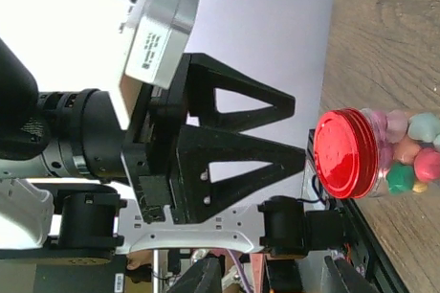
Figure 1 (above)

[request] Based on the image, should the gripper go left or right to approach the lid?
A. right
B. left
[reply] A.
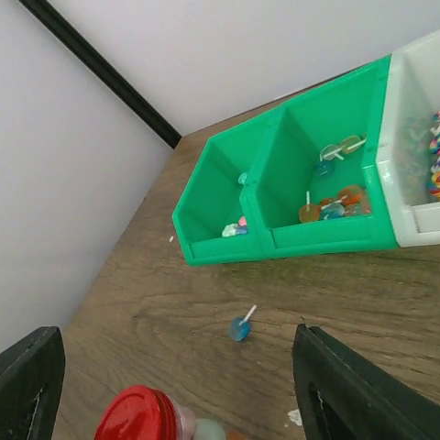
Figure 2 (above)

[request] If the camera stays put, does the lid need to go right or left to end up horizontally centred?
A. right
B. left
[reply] A.
